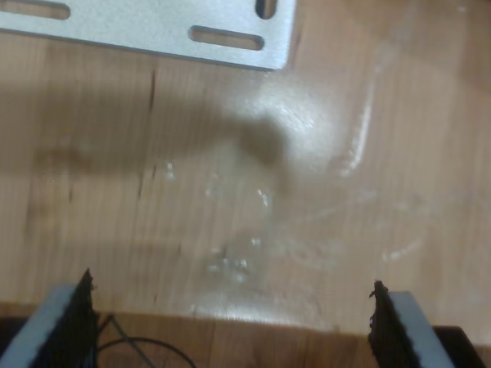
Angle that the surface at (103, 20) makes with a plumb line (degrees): 90
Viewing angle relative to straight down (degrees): 13
